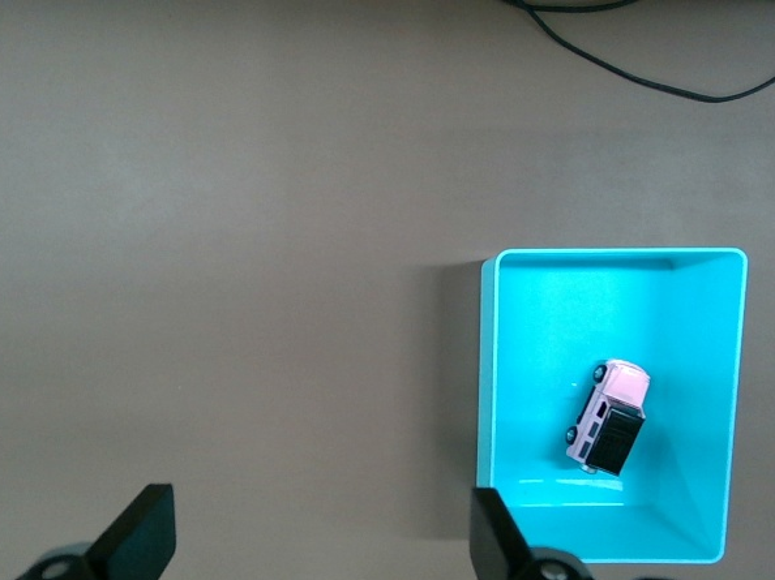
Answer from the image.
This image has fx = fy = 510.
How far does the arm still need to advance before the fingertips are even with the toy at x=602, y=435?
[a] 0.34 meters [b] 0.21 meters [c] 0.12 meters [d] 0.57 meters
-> [a] 0.34 meters
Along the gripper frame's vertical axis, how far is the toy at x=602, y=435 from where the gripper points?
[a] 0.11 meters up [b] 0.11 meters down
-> [b] 0.11 meters down
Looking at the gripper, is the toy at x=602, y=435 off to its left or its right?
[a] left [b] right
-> [b] right
